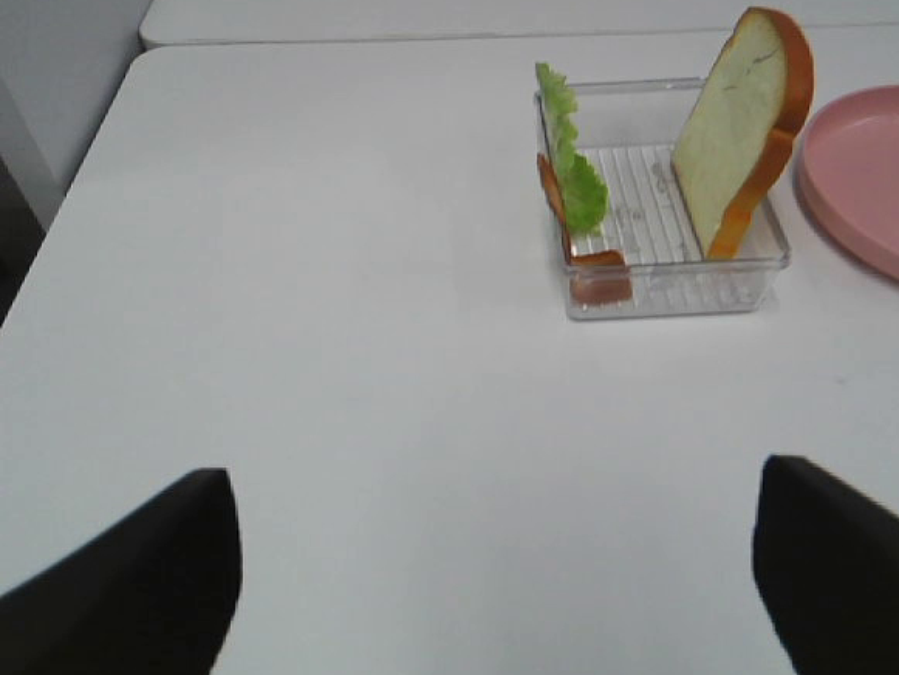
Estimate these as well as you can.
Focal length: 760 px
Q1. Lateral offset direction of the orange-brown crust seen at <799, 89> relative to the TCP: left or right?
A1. To bring the tool in line with the orange-brown crust seen at <799, 89>, nudge it right.

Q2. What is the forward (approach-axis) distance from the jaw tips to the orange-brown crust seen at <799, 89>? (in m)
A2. Counting only the direction the gripper points, the orange-brown crust seen at <799, 89> is ahead of the jaw tips by 0.338 m.

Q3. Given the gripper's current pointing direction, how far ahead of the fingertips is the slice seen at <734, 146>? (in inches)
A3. The slice seen at <734, 146> lies ahead of the gripper tips, along the gripper axis, by 14.9 in.

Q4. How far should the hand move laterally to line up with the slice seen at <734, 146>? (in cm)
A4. Laterally, the slice seen at <734, 146> lies away from the gripper tips by 15.5 cm right.

